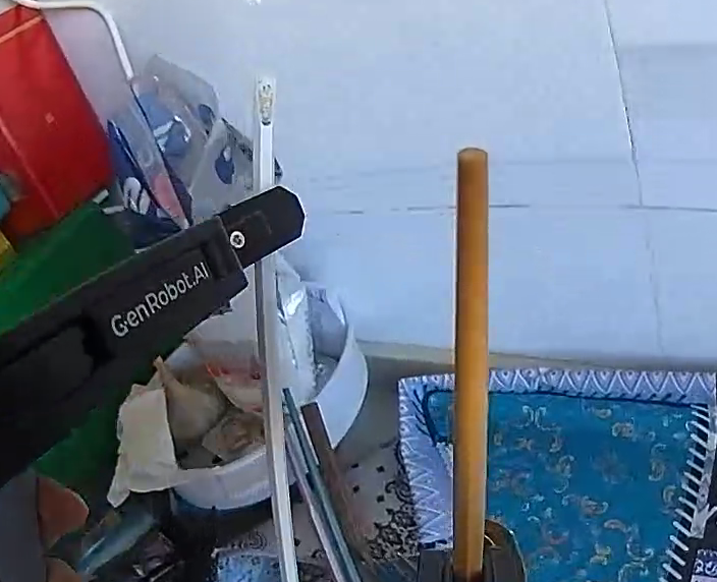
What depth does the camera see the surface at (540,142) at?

330 mm

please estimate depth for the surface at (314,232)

472 mm

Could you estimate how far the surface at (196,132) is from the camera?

346 mm

